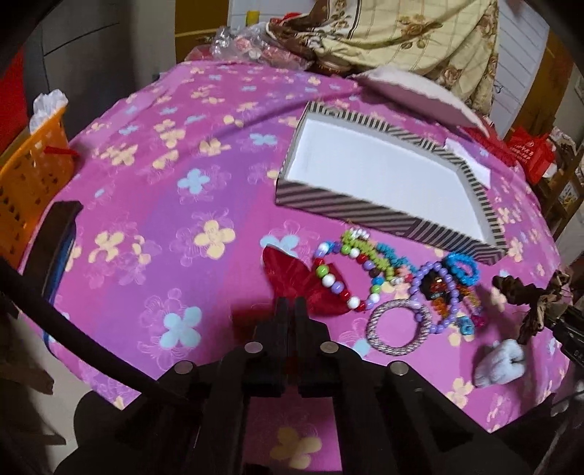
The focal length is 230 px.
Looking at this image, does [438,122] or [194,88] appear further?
[438,122]

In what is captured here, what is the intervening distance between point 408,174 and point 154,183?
36.3 centimetres

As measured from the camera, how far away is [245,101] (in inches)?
15.13

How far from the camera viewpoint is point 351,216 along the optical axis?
224 mm

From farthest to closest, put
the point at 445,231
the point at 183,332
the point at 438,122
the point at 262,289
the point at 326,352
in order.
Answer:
1. the point at 438,122
2. the point at 445,231
3. the point at 262,289
4. the point at 183,332
5. the point at 326,352

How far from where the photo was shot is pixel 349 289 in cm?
19.4

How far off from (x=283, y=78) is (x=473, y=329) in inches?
27.46

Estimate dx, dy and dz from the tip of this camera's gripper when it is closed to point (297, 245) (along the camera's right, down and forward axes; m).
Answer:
(0.005, -0.035, 0.081)

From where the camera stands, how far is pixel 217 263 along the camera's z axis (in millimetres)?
190

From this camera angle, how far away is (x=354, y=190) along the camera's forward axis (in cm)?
26.4

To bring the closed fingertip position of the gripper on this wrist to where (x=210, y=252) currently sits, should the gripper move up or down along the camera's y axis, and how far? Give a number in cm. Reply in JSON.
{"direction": "up", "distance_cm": 2.8}

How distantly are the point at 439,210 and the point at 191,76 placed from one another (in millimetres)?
669

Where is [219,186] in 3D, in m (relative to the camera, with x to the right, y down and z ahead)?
(-0.083, -0.066, 0.239)

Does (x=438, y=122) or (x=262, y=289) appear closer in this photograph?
(x=262, y=289)

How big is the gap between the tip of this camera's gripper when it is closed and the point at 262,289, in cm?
5.8

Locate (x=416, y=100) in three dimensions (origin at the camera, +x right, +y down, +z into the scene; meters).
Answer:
(0.336, -0.392, 0.444)

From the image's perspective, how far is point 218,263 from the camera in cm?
18.9

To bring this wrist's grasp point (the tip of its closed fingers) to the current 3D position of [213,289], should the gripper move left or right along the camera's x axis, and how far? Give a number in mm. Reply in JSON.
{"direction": "left", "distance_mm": 66}

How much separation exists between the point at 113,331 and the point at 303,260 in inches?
7.40

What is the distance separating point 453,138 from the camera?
463 millimetres

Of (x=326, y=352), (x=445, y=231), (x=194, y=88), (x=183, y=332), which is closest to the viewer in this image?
(x=326, y=352)

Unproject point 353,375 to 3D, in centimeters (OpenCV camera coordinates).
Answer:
(2.0, 4.2, 6.2)

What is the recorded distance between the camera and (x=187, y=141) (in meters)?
0.270

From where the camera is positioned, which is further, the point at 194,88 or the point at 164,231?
the point at 194,88

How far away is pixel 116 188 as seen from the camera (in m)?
0.216

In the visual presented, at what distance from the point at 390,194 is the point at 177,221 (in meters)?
0.259

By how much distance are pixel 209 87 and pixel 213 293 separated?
1.686 ft
